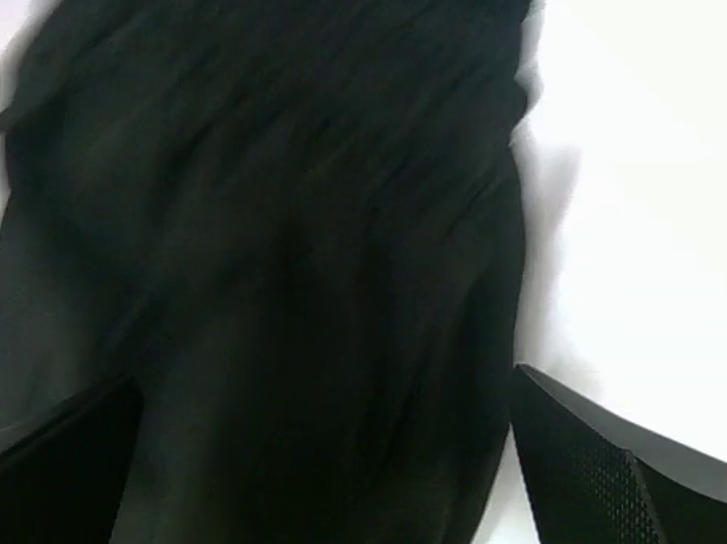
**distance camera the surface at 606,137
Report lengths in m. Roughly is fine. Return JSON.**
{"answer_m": 0.16}

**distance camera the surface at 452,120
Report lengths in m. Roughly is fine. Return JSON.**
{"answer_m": 0.16}

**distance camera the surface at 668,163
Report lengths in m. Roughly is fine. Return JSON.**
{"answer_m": 0.16}

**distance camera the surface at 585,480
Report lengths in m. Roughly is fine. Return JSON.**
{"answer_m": 0.10}

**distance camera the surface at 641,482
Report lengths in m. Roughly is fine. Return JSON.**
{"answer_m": 0.08}

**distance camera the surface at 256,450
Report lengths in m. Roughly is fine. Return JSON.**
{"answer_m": 0.17}

